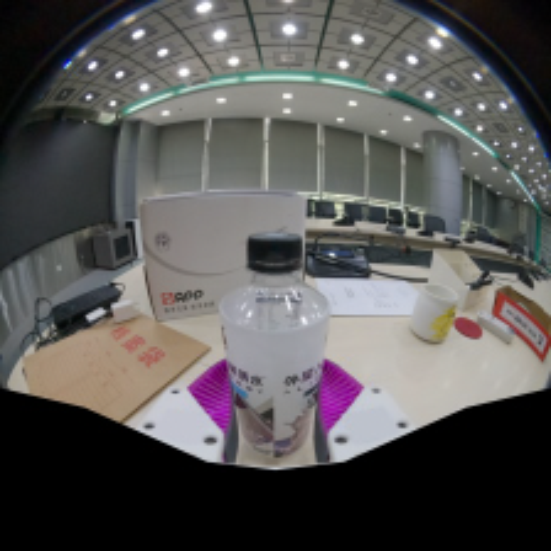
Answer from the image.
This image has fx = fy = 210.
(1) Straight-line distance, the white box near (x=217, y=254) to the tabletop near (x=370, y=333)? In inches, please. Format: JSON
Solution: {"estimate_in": 12.0}
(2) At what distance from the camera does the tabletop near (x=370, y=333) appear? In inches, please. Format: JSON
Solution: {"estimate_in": 13.7}
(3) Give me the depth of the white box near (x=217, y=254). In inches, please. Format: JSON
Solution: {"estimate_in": 14.5}
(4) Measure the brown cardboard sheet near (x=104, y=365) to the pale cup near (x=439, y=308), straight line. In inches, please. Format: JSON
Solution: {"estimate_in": 21.3}
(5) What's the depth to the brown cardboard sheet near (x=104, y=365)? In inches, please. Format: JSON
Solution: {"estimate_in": 8.7}
